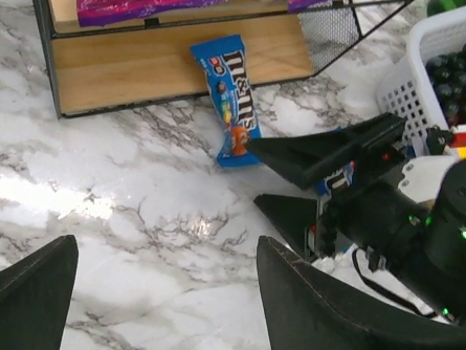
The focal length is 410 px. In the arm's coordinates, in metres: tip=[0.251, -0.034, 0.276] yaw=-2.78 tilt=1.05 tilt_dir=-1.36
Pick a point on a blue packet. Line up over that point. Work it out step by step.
Blue packet: at (220, 57)
Where the gripper would land: (111, 254)
Gap right in the picture ≈ 0.101 m
Gap up in the picture ≈ 0.197 m
Picture right, in the arm's axes = (cos(yaw), sin(yaw)) = (cos(-2.78), sin(-2.78)) = (-0.935, -0.354)
Picture up, in the arm's axes = (-sin(yaw), cos(yaw)) = (0.354, -0.935)
Move = gap right * picture right + gap up * picture up = 0.101 * (-0.935, -0.354) + 0.197 * (0.354, -0.935) = (-0.025, -0.220) m
Target = tip + move = (0.251, -0.034) + (-0.025, -0.220) = (0.226, -0.254) m
Length of the move = sqrt((-0.025)^2 + (-0.220)^2) = 0.221 m
Lined up before moving (within 0.02 m)? 0.221 >= 0.02, so no
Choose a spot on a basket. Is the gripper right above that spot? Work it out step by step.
Basket: at (404, 93)
Where the gripper would land: (111, 254)
Gap right in the picture ≈ 0.304 m
Gap up in the picture ≈ 0.170 m
Picture right, in the arm's axes = (cos(yaw), sin(yaw)) = (cos(-2.78), sin(-2.78)) = (-0.935, -0.354)
Picture up, in the arm's axes = (-sin(yaw), cos(yaw)) = (0.354, -0.935)
Move = gap right * picture right + gap up * picture up = 0.304 * (-0.935, -0.354) + 0.170 * (0.354, -0.935) = (-0.224, -0.267) m
Target = tip + move = (0.251, -0.034) + (-0.224, -0.267) = (0.027, -0.301) m
Length of the move = sqrt((-0.224)^2 + (-0.267)^2) = 0.349 m
Lined up (within 0.02 m)? 0.349 >= 0.02, so no
